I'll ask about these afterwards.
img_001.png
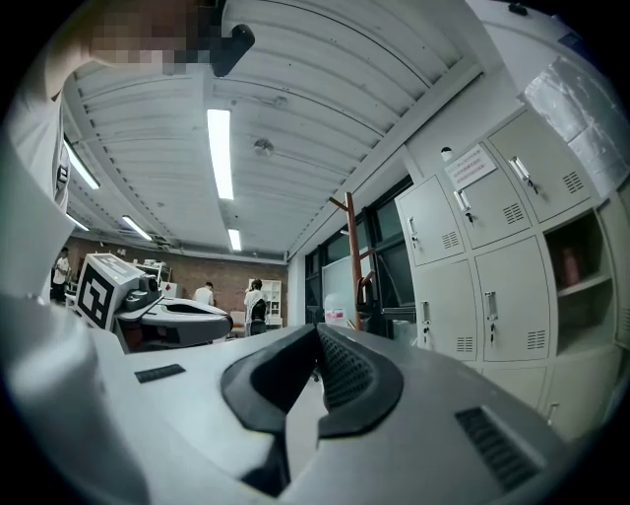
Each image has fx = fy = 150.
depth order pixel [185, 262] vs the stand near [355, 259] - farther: Pixel [185, 262].
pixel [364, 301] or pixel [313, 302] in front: Pixel [364, 301].
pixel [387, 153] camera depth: 1.39 metres.
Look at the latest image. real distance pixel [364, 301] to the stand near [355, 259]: 0.16 metres.
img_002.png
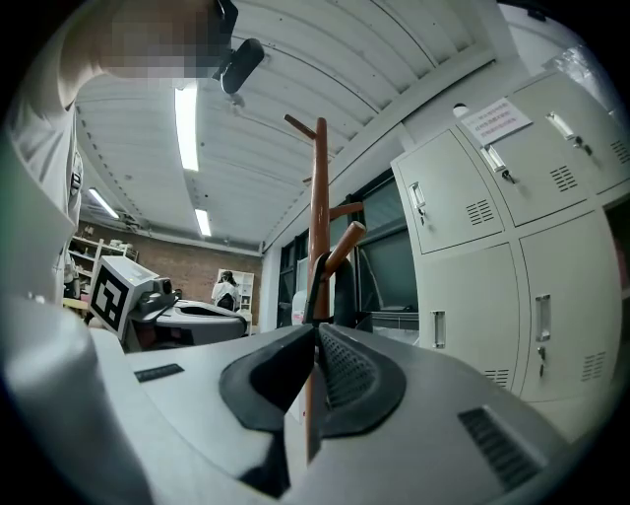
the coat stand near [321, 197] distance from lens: 0.25 metres.
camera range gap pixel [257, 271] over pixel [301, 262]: 1.43 metres.
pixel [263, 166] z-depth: 1.81 metres.
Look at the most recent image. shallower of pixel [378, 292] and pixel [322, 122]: Pixel [322, 122].
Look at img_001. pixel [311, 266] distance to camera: 4.12 metres.
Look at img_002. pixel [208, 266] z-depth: 3.75 metres.
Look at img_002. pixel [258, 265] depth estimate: 4.47 metres.
